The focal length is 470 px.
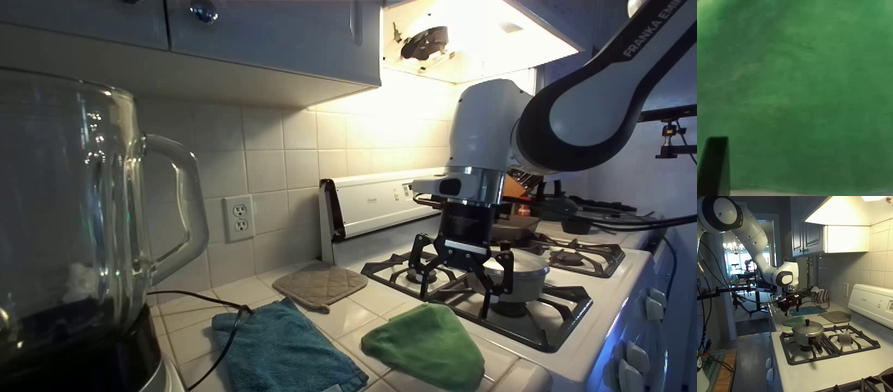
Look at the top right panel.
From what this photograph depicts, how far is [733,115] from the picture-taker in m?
0.236

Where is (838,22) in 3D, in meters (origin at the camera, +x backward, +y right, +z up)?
(-0.209, 0.019, 0.034)

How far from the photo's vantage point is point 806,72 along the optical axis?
0.738 ft

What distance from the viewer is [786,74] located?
0.740 ft

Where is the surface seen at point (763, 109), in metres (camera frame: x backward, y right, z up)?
(-0.235, -0.016, -0.006)

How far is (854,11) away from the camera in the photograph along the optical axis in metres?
0.205

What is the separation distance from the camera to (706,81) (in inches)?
8.50

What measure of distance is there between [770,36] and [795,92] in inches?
1.35

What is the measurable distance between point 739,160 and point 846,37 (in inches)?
3.54

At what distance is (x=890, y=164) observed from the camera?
248 mm

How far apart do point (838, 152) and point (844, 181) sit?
1.9 centimetres

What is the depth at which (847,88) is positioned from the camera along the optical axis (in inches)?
8.96

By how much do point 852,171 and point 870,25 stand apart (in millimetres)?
84

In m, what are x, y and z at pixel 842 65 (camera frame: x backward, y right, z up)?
(-0.221, 0.022, 0.015)

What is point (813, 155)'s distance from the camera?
0.816ft

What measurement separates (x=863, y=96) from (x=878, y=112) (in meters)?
0.012

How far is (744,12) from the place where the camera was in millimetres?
189
